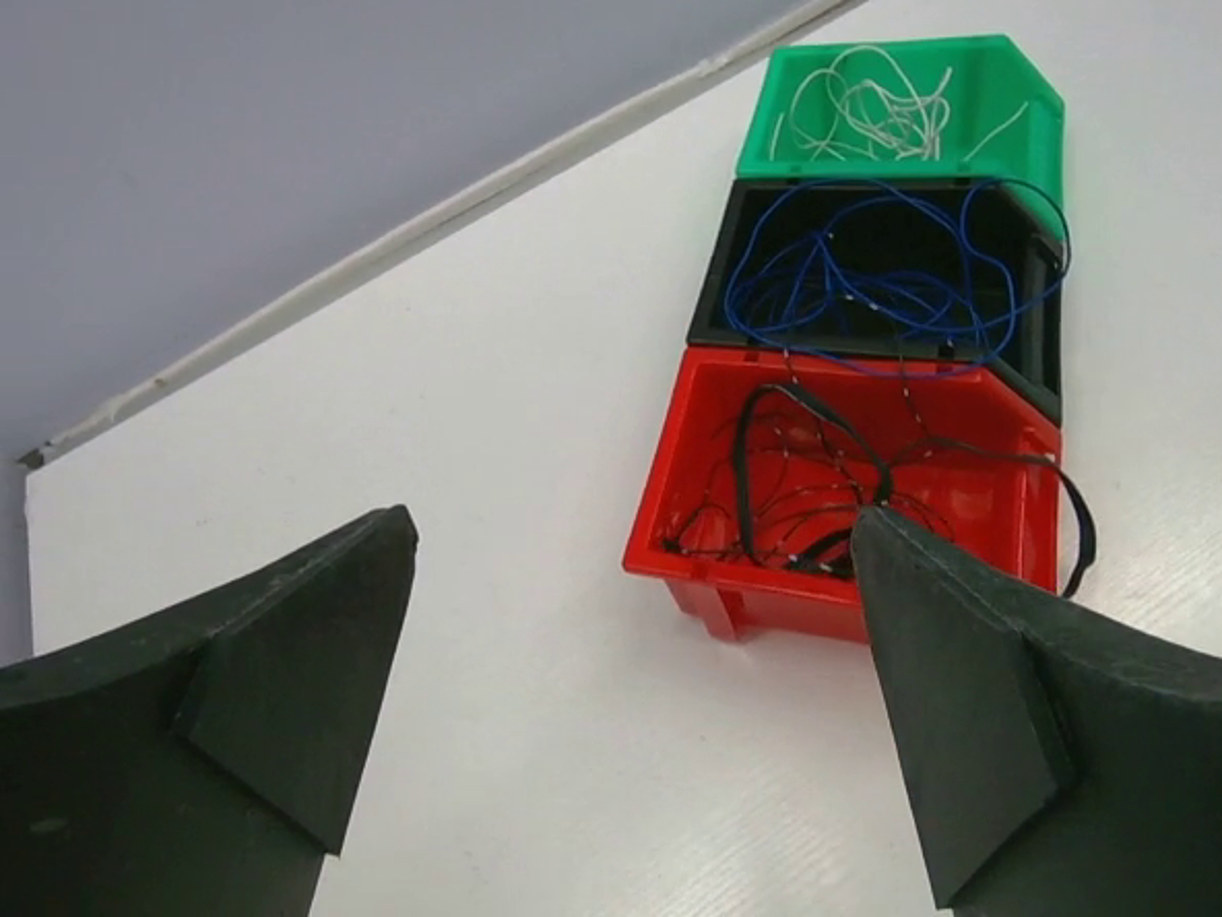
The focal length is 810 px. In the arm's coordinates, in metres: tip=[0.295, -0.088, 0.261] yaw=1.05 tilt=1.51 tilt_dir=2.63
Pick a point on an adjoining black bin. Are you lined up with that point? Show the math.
Adjoining black bin: pixel (880, 236)
Going straight down, the gripper lands at: (794, 798)
Offset right in the picture: about 0.084 m
Offset up in the picture: about 0.286 m
Picture right, in the arm's axes = (cos(yaw), sin(yaw)) = (cos(1.05), sin(1.05)) = (0.498, 0.867)
Picture up, in the arm's axes = (-sin(yaw), cos(yaw)) = (-0.867, 0.498)
Move = offset right * picture right + offset up * picture up = 0.084 * (0.498, 0.867) + 0.286 * (-0.867, 0.498) = (-0.206, 0.215) m
Target = tip + move = (0.295, -0.088) + (-0.206, 0.215) = (0.089, 0.127) m
Distance to move = sqrt((-0.206)^2 + 0.215^2) = 0.298 m
Lined up (within 0.02 m)? 0.298 >= 0.02, so no
